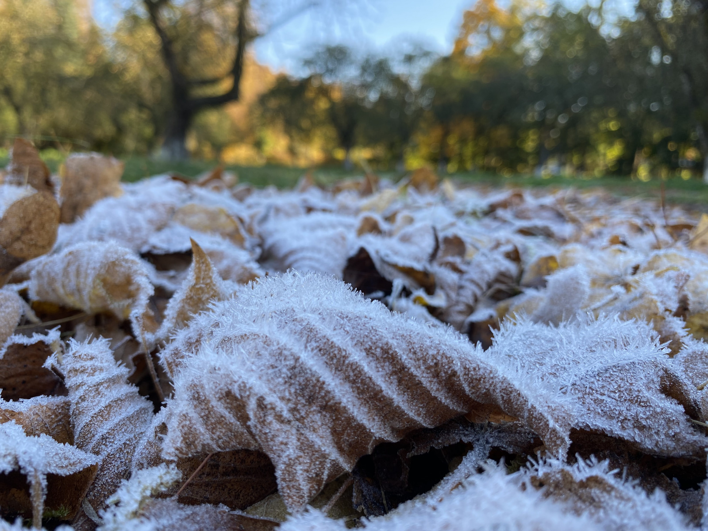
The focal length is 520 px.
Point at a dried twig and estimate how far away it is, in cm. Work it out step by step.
Location: (194, 474)
Edges: (176, 495), (212, 452)
Apparent span = √((212 - 176)² + (495 - 452)²) = 56 px
Physical span ≈ 1.1 cm
Depth = focal length × physical span / apparent span = 520 × 1.1 / 56 = 10.2 cm
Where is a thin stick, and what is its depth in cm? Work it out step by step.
Location: (53, 321)
Edges: (16, 328), (88, 314)
Apparent span = √((88 - 16)² + (328 - 314)²) = 73 px
Physical span ≈ 2.0 cm
Depth = focal length × physical span / apparent span = 520 × 2.0 / 73 = 14.2 cm
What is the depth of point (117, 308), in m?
0.144
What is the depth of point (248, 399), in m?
0.091
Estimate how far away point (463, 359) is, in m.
0.098
